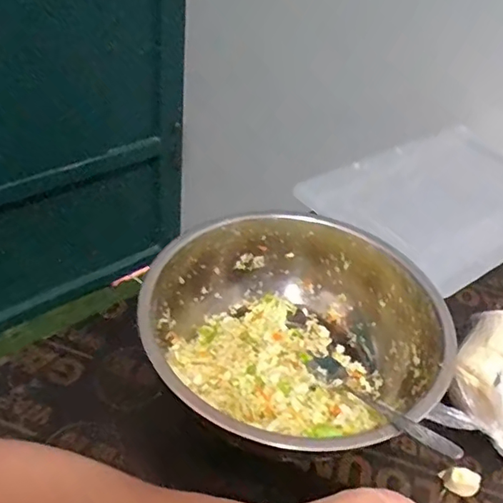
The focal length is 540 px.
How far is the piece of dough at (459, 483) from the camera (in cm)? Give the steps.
Edges: (438, 472), (478, 491)
Real span ~ 3.4 cm
Span in pixels = sqrt((478 - 438)**2 + (491 - 472)**2) = 44 px
Distance from the camera = focal length * real span / span in pixels = 540 * 3.4 / 44 = 41.7 cm
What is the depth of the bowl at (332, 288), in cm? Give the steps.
Edges: (139, 330), (456, 330)
Real span ~ 27.7 cm
Span in pixels = 456 - 139 = 317 px
Distance from the camera = focal length * real span / span in pixels = 540 * 27.7 / 317 = 47.2 cm
